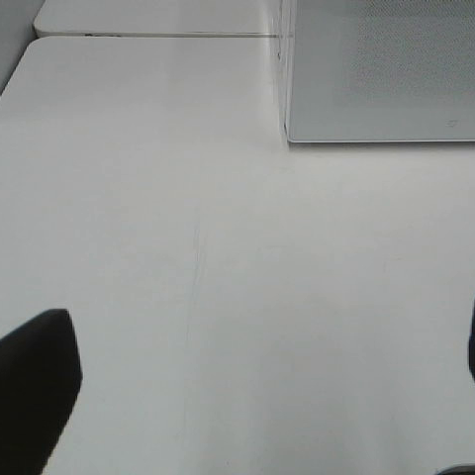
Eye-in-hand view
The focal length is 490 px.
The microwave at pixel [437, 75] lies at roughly 47 cm from the camera.
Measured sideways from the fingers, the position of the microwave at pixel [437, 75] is 16 cm to the right.
